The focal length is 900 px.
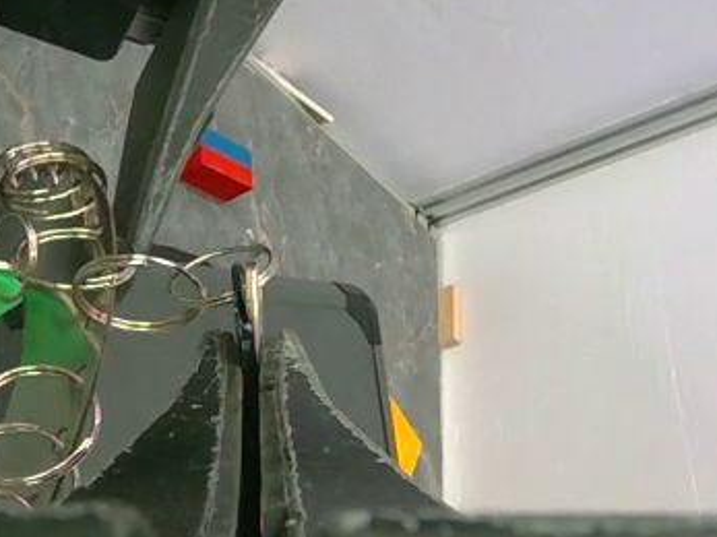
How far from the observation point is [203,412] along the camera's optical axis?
104 mm

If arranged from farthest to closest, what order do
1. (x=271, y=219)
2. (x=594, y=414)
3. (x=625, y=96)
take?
(x=625, y=96)
(x=594, y=414)
(x=271, y=219)

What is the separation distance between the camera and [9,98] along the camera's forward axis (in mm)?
601

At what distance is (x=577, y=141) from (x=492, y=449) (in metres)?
0.37

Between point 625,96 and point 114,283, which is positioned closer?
point 114,283

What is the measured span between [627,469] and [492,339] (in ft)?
0.71

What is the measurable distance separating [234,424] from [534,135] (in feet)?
3.26

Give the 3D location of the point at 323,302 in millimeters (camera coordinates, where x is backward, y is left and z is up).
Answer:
(-651, 27, -24)

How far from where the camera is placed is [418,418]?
938 millimetres

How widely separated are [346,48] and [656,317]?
0.42m

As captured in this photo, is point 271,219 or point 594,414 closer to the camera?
point 271,219

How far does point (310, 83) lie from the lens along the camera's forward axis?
1000mm

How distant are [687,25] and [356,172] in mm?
363

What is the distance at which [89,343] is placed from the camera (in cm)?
17.4

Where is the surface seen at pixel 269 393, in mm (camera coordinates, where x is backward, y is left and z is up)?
(-112, 11, -16)

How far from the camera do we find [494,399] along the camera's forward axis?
3.248 feet

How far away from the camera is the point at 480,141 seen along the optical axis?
106.9cm

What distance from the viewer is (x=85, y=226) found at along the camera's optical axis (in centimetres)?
18.3

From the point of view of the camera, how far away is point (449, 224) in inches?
45.35

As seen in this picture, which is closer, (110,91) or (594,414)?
(110,91)

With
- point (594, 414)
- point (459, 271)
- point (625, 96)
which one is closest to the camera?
point (594, 414)

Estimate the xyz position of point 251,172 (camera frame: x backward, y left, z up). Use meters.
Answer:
(-0.758, 0.093, 0.082)

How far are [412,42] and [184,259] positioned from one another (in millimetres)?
402
